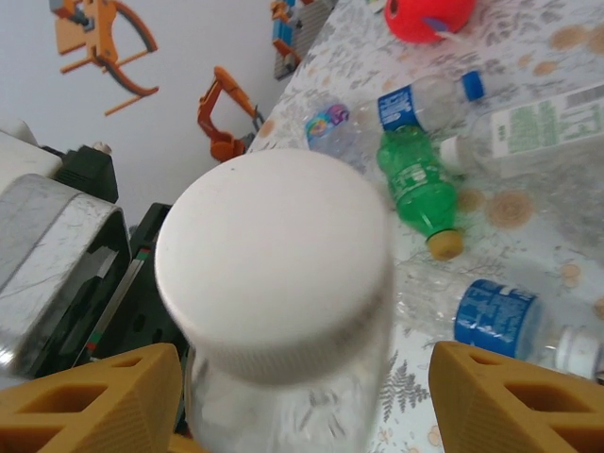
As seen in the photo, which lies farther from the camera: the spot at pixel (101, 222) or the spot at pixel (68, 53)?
the spot at pixel (68, 53)
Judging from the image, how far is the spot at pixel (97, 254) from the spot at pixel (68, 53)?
0.624 meters
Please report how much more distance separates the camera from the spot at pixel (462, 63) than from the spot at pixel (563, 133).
0.148 meters
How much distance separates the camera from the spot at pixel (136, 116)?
0.654 meters
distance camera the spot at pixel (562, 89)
0.369 meters
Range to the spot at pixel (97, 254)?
0.097 meters
